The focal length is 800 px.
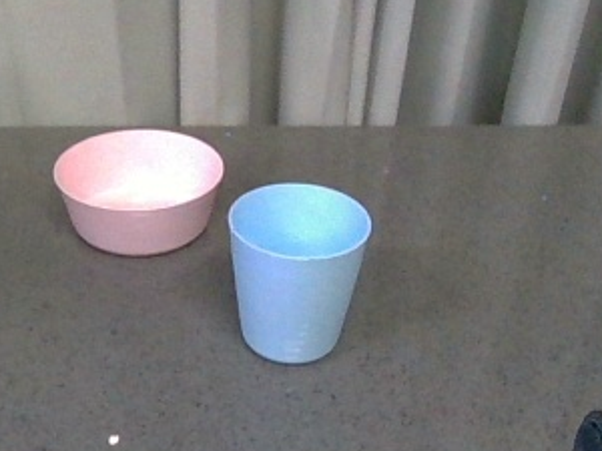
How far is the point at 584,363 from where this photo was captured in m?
0.493

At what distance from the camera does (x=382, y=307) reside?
1.715ft

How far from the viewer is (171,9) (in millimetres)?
694

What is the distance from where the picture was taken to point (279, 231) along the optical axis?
1.576ft

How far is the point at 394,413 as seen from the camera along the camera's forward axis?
0.439 meters

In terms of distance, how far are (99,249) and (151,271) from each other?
0.153 ft

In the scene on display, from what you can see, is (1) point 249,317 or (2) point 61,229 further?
(2) point 61,229

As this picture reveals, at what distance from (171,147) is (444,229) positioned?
0.214 m

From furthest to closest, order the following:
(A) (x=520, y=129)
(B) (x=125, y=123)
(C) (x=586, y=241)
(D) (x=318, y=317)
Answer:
(A) (x=520, y=129), (B) (x=125, y=123), (C) (x=586, y=241), (D) (x=318, y=317)

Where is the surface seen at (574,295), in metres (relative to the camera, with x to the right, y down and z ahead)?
(0.176, 0.047, 0.552)

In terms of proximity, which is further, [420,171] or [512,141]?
[512,141]

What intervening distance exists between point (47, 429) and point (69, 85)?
1.315 ft

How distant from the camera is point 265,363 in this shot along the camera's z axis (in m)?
0.465

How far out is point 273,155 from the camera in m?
0.706

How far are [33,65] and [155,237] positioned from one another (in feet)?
0.877

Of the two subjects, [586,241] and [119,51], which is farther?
[119,51]

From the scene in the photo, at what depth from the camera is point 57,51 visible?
0.695 metres

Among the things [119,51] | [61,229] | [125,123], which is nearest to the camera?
[61,229]

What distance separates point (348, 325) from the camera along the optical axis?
1.649ft

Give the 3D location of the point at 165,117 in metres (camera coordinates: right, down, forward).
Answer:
(-0.128, -0.102, 0.749)

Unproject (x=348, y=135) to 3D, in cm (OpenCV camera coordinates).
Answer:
(4.1, -8.3, 75.5)

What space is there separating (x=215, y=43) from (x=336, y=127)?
0.143 m

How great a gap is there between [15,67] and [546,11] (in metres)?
0.469
